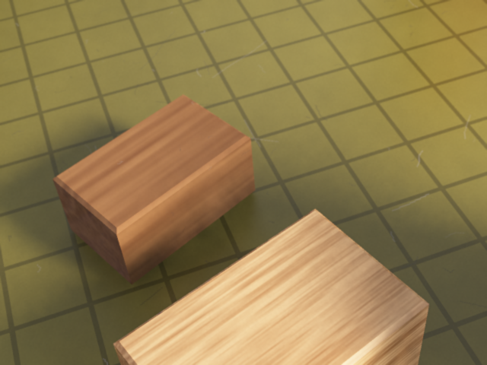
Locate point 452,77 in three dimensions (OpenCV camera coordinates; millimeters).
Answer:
(89, -45, 319)

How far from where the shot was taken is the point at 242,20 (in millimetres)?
359

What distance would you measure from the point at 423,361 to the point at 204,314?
0.260 feet

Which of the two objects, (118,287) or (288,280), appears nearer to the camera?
(288,280)

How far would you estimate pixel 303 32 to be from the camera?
349 millimetres

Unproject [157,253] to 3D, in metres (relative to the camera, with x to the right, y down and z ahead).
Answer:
(-0.029, 0.024, 0.256)

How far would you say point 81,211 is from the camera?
0.819ft

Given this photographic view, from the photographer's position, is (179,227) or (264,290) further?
(179,227)

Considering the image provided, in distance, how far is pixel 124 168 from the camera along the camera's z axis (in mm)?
254

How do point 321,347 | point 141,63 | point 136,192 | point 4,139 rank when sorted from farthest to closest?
point 141,63, point 4,139, point 136,192, point 321,347

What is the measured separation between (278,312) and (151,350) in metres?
0.03

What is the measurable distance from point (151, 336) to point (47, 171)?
13.2 centimetres

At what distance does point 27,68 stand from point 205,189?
0.13m

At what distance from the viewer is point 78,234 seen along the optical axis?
0.27m

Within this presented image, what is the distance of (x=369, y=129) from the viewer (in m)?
0.30

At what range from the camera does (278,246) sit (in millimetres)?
201

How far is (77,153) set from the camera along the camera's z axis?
0.30 metres
